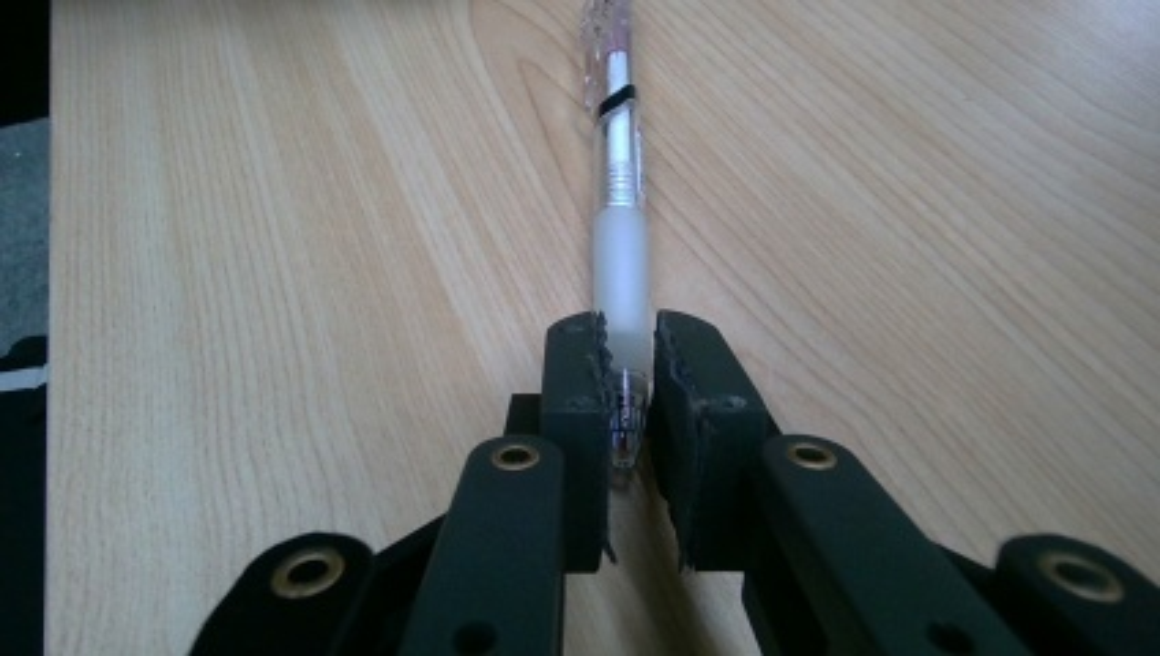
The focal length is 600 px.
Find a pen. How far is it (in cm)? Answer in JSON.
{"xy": [605, 31], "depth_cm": 17.2}
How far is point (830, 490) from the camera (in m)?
0.062
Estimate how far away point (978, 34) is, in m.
0.173
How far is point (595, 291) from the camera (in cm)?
11.3
